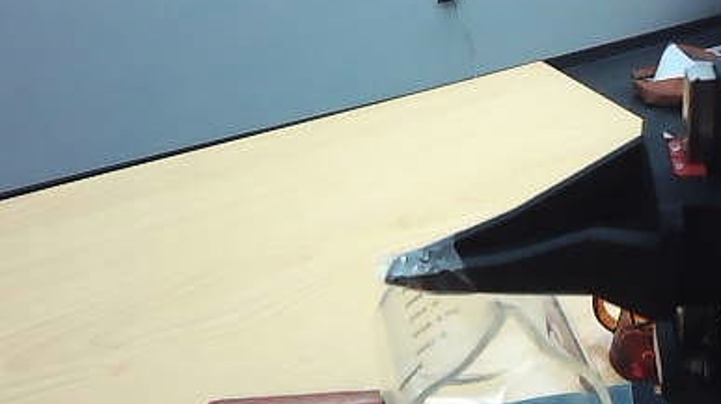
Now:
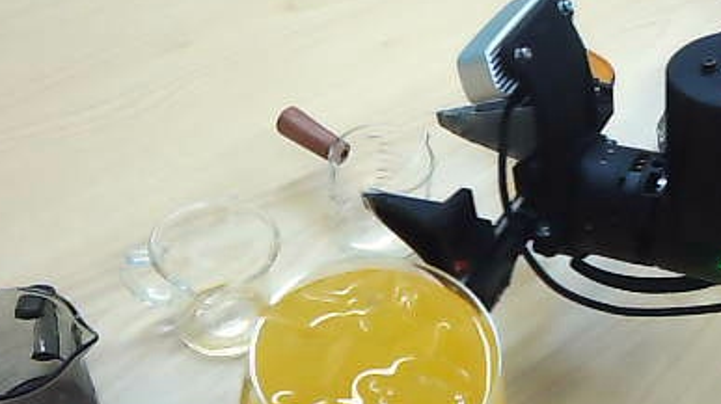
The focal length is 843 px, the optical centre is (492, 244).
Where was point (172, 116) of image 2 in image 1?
[292, 325]
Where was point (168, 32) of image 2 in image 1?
[294, 246]
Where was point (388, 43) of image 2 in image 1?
hidden
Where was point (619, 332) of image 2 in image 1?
out of view
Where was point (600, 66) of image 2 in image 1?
hidden
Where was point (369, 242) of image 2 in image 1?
out of view
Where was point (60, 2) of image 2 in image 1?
[204, 216]
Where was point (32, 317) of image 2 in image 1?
out of view
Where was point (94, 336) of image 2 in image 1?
out of view
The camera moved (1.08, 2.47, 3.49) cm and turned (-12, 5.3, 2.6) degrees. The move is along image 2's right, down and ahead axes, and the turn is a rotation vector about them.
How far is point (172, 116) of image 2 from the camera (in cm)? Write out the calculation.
Match in image 1: (292, 325)
Lens distortion: small
Without the rotation = (292, 325) rotated by (12, -5.3, -2.6) degrees = (207, 159)
Shift in y = 159 - 116 = 43 px
Pixels from centre = 159 - 244 = -85 px
Depth = (focal length * move down - pixels from centre * move ahead) / shift = (843 * 2.47 - (-85) * 3.49) / 43 = (2082.21 - (-296.65)) / 43 = 2378.86 / 43 = 55.3 cm
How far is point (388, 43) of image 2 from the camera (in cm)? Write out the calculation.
Match in image 1: hidden, so can't triangulate
Depth ≈ 65.1 cm
